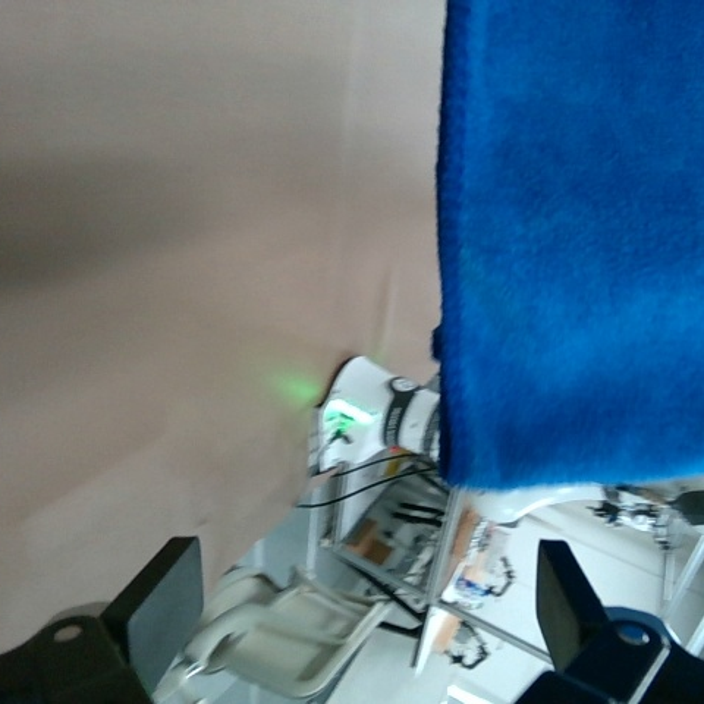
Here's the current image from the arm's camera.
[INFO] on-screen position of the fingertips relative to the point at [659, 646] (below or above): above
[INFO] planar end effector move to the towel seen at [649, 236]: 7.3 centimeters right and 9.5 centimeters up
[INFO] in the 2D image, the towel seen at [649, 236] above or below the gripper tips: above
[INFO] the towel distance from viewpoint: 14.4 centimeters
